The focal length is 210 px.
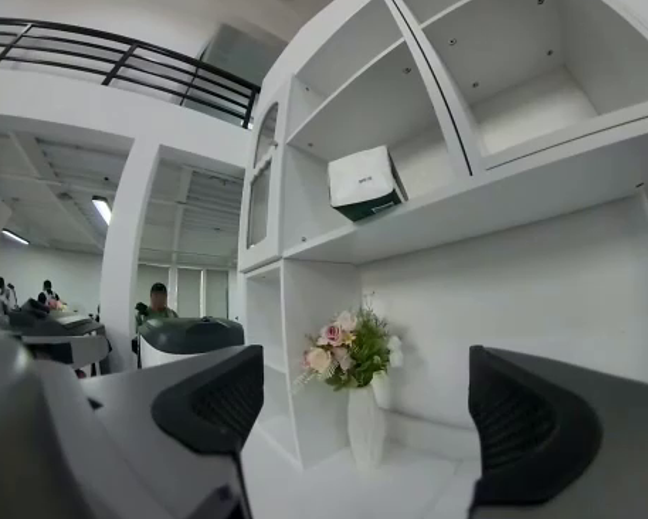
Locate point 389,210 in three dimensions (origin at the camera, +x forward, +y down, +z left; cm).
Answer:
(25.9, -6.3, -8.2)

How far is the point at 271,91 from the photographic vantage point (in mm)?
1706

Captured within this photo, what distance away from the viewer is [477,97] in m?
0.326

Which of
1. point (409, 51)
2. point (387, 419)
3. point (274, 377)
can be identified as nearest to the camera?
point (409, 51)

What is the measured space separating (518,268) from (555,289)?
7.9 cm

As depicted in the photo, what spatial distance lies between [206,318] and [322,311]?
2.358 ft

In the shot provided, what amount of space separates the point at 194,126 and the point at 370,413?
229.8 cm

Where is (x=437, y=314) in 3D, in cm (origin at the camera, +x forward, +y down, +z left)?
(42.7, 12.6, -24.9)

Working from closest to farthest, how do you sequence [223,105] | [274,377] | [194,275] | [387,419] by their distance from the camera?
[387,419] → [274,377] → [223,105] → [194,275]

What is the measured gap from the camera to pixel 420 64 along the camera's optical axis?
223mm

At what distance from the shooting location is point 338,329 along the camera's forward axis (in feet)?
1.214

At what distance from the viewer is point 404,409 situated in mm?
466

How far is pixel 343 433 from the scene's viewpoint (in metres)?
0.476

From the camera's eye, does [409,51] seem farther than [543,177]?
Yes

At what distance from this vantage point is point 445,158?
0.416 metres

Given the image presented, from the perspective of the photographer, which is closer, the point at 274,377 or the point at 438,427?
the point at 438,427

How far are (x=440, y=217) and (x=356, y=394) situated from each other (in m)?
0.396

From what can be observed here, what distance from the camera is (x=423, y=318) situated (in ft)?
1.493

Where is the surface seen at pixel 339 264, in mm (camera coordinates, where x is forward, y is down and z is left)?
(582, 14, -42)

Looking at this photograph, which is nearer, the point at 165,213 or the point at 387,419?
the point at 387,419

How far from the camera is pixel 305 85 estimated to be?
2.049 ft

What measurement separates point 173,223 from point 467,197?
410.0cm

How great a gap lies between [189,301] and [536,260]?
7.339 m
